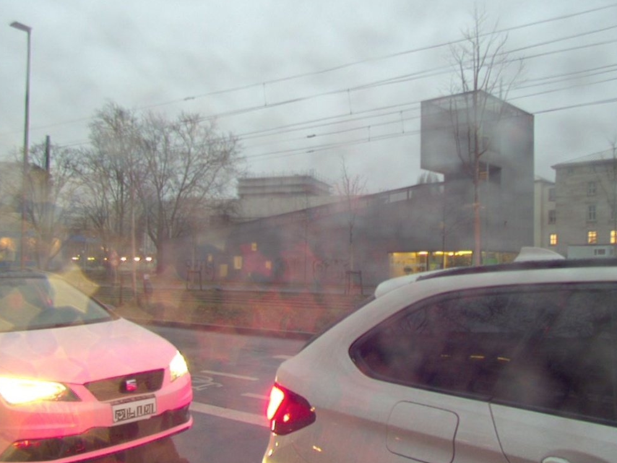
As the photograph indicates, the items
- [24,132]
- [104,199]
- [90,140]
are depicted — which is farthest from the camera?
[104,199]

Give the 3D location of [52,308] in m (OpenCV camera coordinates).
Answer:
(-2.59, 0.76, 6.19)

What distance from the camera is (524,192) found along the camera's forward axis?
48.1 metres

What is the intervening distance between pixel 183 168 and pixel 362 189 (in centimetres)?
5015

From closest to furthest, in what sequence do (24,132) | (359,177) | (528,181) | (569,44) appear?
(569,44)
(24,132)
(359,177)
(528,181)

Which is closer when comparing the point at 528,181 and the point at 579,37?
the point at 579,37

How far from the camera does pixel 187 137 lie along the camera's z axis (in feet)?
261

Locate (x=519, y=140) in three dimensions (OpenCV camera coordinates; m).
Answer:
(16.12, -6.70, 47.73)

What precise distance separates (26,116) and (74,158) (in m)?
59.2

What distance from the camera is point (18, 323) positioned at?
588 cm

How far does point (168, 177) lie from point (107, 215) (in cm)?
1009

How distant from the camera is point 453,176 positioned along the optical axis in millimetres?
47718

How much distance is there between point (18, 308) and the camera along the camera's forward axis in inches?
234

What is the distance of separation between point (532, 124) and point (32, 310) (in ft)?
161

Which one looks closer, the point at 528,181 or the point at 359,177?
the point at 359,177

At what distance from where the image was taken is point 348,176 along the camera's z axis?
25926 millimetres

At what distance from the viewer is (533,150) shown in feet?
162

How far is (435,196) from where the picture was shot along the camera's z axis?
44.6m

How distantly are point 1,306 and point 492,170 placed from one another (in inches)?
1705

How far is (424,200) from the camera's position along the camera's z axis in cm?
4539

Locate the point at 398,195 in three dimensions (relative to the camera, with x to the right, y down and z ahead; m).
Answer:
(6.77, -2.62, 46.87)

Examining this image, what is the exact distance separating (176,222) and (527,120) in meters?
44.6

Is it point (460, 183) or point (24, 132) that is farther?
point (460, 183)
